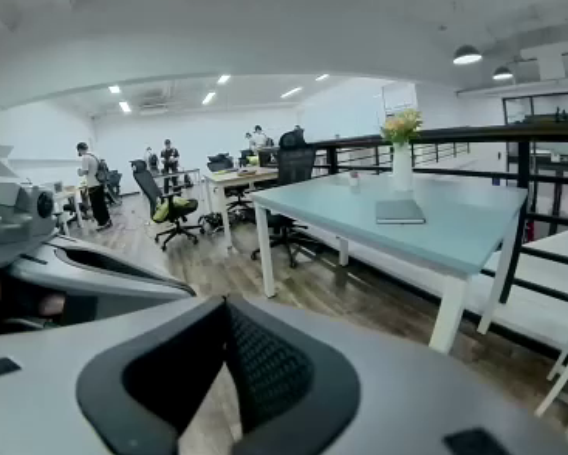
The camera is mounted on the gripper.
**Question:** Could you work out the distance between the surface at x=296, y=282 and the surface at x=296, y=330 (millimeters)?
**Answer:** Approx. 1833 mm

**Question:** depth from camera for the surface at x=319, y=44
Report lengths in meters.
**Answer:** Approx. 3.006 m

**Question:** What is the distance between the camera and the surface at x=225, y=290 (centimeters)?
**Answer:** Approx. 182.1 cm

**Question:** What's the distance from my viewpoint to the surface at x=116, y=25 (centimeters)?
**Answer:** Approx. 171.5 cm

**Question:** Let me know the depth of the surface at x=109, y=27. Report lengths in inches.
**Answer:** Approx. 66.0 in

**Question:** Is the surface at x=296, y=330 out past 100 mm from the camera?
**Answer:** No

